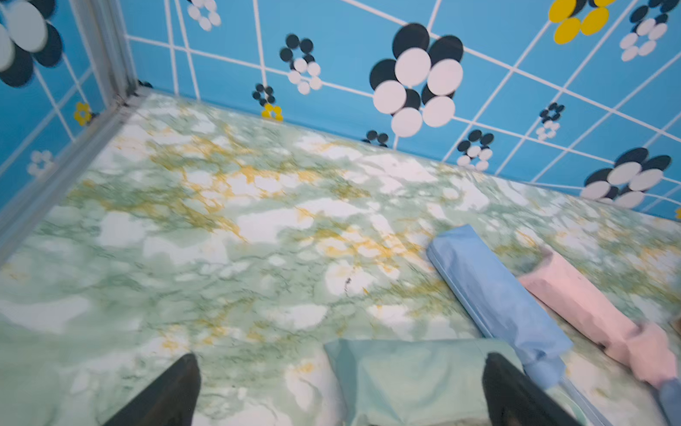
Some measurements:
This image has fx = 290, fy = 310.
The camera sees the mint sleeve at 413,383 at a depth of 250 mm.
Comparing point 613,189 with point 408,202, the nearer to the camera is point 408,202.
The image puts point 339,127 at a depth of 535 mm.
The distance of point 339,127 from the mint sleeve at 413,383 is about 407 mm.
Measured from the camera, the closer of point 1,286 and point 549,383 is point 1,286.
The estimated depth of point 645,106 from the camera is 518 mm.
From the look of it, point 635,309 is 447 mm from the camera.
